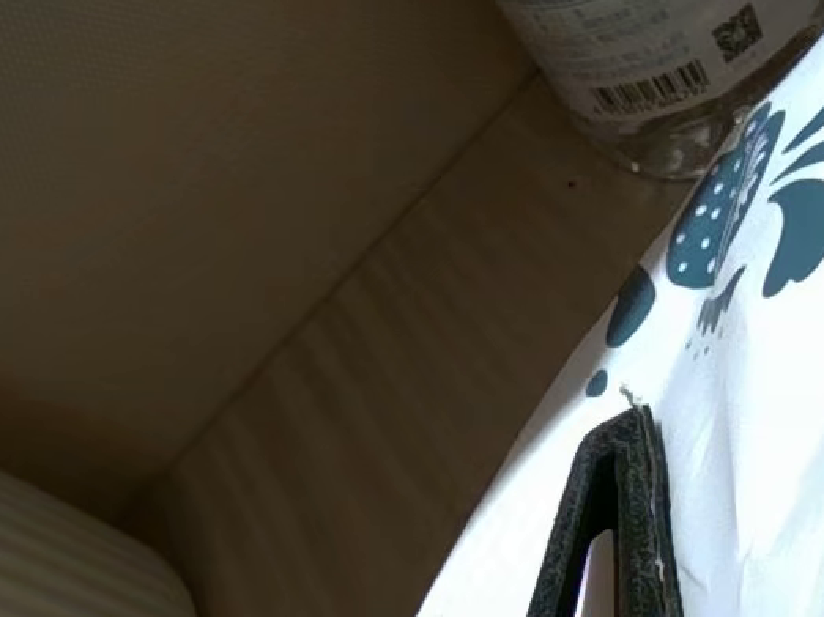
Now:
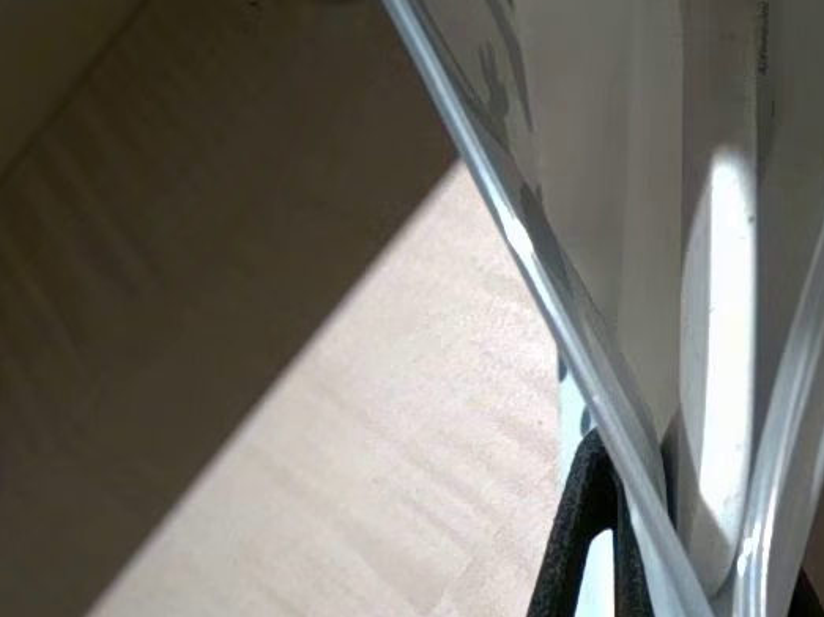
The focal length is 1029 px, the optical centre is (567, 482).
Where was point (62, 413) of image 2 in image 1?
out of view
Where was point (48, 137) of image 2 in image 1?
[307, 331]
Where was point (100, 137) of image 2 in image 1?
[370, 332]
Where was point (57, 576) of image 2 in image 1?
out of view
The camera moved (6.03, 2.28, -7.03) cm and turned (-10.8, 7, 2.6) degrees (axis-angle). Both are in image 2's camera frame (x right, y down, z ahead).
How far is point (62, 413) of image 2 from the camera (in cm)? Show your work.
Match in image 1: out of view, so can't triangulate
Estimated depth ~ 29.3 cm
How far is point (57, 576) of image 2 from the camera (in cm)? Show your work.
Match in image 1: out of view, so can't triangulate
Estimated depth ~ 27.5 cm
